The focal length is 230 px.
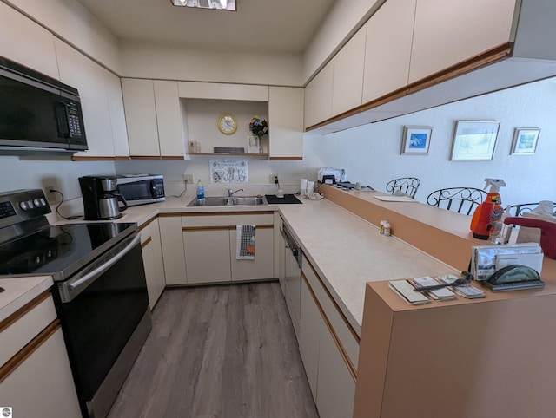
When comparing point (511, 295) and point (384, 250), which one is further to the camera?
point (384, 250)

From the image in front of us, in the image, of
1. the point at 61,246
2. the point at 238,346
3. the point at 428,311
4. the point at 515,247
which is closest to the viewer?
the point at 428,311

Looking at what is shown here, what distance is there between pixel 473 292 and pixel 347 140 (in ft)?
8.50

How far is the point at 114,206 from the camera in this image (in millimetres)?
1763

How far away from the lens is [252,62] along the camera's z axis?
2336mm

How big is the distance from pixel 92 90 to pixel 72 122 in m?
0.57

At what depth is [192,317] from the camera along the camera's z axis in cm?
200

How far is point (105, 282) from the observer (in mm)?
1266

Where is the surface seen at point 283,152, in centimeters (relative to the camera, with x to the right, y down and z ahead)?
(6, -63, 258)

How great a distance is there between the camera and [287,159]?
2617mm

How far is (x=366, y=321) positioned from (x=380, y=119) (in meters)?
1.58

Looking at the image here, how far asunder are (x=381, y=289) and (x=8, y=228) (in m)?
1.88

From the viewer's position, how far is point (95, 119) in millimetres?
1841

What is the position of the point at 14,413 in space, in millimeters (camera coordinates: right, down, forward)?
(-902, 700, 797)

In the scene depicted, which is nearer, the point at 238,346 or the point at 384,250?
the point at 384,250

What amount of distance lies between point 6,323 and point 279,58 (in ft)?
8.71

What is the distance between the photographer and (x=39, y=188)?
1587mm

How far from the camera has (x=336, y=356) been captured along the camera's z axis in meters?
0.91

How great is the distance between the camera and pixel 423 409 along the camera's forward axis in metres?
0.59

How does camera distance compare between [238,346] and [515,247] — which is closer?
[515,247]

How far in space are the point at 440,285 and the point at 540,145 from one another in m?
4.69

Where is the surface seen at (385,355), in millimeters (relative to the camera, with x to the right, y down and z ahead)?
(250, 343, 542)

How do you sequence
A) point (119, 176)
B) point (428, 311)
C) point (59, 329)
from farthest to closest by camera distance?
1. point (119, 176)
2. point (59, 329)
3. point (428, 311)
